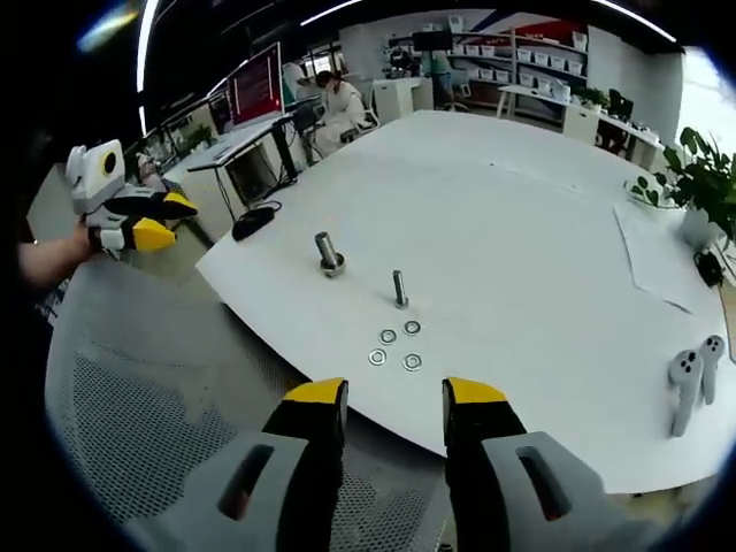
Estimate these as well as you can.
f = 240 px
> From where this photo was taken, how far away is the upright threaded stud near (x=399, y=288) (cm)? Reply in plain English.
Looking through the camera, the upright threaded stud near (x=399, y=288) is about 27.3 cm away.
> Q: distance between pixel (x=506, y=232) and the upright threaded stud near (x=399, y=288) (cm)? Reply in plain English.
Taking depth into account, pixel (x=506, y=232) and the upright threaded stud near (x=399, y=288) are 21.8 cm apart.
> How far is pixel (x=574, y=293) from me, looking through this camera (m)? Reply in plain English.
The estimated depth of pixel (x=574, y=293) from the camera is 0.264 m.
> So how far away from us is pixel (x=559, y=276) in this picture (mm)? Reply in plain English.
In camera coordinates, pixel (x=559, y=276) has a depth of 287 mm.
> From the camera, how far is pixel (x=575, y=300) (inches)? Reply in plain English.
The depth of pixel (x=575, y=300) is 10.1 in.
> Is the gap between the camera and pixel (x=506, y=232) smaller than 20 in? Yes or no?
yes
